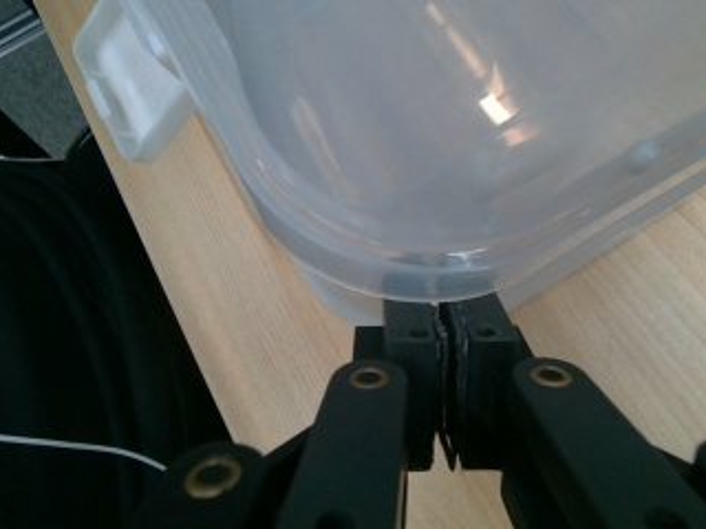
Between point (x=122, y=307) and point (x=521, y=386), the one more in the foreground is point (x=521, y=386).
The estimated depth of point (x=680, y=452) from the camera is 19 centimeters.
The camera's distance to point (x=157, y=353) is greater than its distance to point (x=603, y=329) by 6 centimeters.
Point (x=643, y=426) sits 19 centimeters from the camera.
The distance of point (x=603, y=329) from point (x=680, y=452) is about 6 centimeters.
